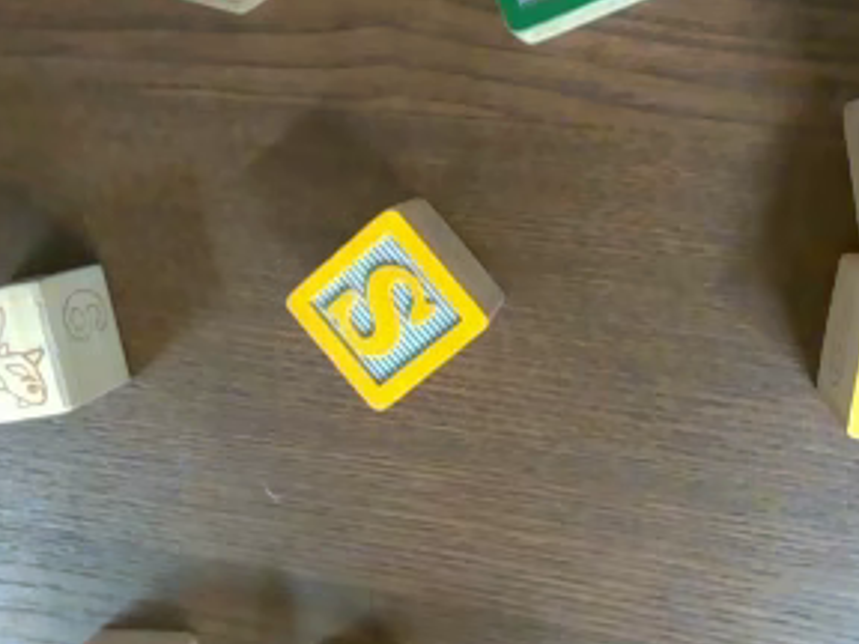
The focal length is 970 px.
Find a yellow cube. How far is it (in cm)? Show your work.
Pixel: (401, 302)
Edge pixels: (348, 244), (446, 361)
Span in the image = √((446 − 348)² + (361 − 244)²) = 153 px
Physical span ≈ 3.0 cm
Depth = focal length × physical span ÷ span in the image = 970 × 3.0 ÷ 153 = 19.0 cm
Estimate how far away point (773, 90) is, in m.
0.193
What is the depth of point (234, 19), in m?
0.218
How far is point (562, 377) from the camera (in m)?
0.215
